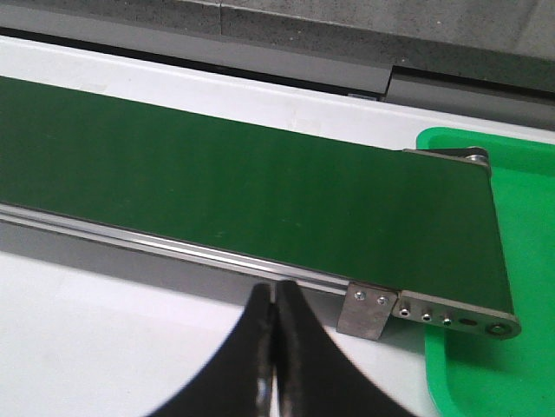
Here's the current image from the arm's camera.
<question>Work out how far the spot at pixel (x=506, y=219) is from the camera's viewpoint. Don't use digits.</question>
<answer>forty-three centimetres</answer>
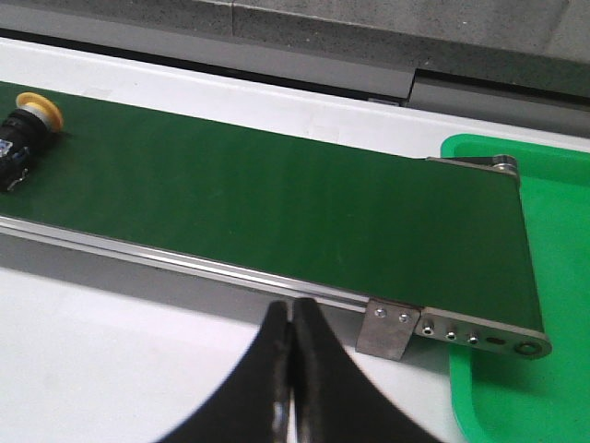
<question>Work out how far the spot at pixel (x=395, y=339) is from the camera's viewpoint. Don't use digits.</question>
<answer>thirty-one centimetres</answer>
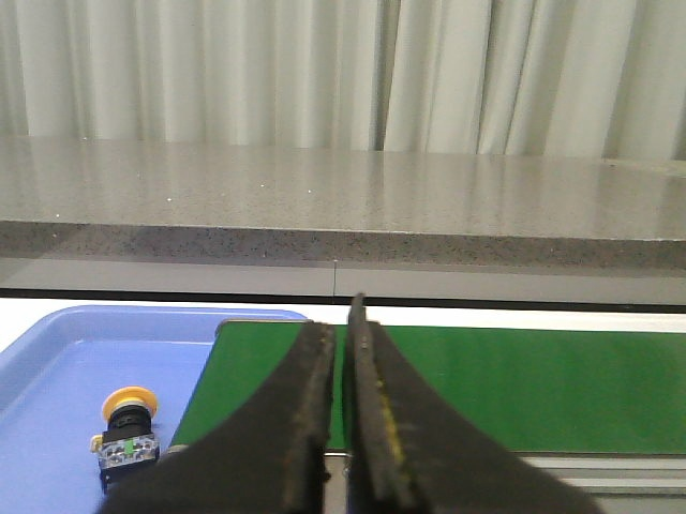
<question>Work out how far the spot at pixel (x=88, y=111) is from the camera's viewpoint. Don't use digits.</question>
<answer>one hundred fifteen centimetres</answer>
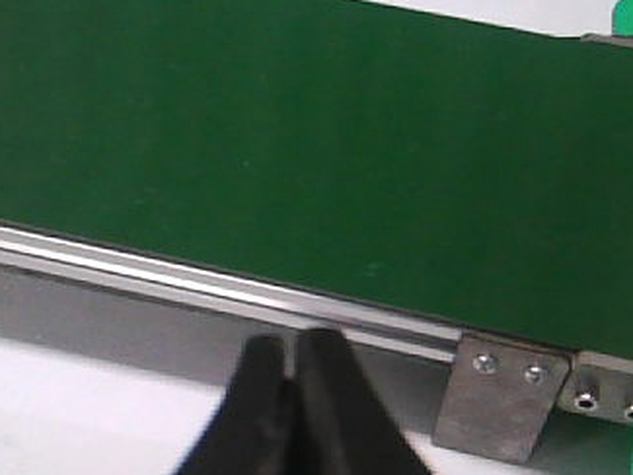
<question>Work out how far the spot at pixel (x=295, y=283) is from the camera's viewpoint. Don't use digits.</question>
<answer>thirty centimetres</answer>
